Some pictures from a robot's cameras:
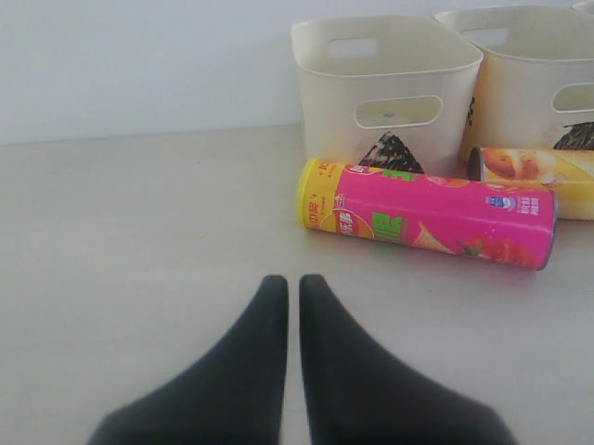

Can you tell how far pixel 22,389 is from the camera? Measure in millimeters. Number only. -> 319
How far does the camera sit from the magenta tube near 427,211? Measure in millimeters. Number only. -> 380
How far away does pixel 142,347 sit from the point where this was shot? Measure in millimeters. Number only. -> 345
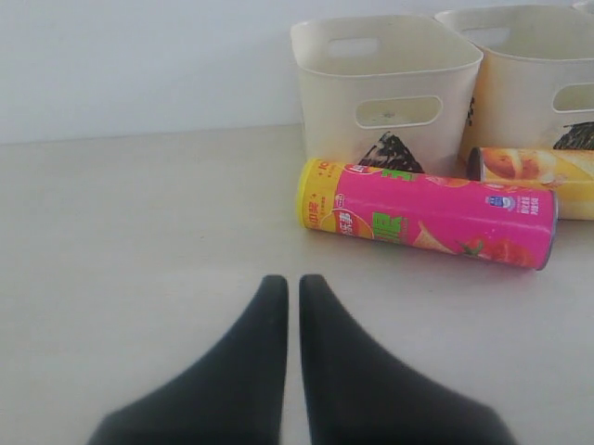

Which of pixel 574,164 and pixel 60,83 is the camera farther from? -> pixel 60,83
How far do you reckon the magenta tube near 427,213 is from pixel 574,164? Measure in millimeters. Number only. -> 159
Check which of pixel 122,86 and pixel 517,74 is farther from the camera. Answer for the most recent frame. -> pixel 122,86
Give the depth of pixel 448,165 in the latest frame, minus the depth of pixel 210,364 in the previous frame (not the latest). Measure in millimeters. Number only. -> 409
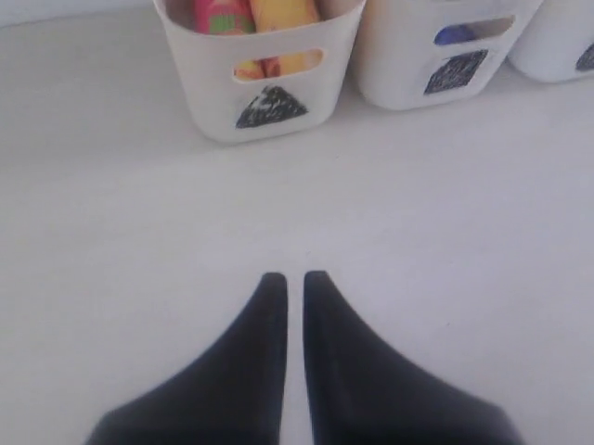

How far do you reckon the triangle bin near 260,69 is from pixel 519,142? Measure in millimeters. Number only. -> 289
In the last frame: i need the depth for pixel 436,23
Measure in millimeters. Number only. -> 403
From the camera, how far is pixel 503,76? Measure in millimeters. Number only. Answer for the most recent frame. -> 547
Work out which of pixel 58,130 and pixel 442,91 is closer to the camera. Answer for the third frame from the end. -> pixel 442,91
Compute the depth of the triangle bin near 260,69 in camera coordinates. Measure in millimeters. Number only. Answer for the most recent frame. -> 425
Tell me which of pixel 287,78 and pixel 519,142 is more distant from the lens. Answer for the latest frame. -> pixel 519,142
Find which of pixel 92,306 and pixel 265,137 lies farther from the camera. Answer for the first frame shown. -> pixel 265,137
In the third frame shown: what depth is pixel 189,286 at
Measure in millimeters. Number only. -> 400
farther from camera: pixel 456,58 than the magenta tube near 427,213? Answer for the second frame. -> Yes
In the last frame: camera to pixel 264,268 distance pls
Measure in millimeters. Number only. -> 412
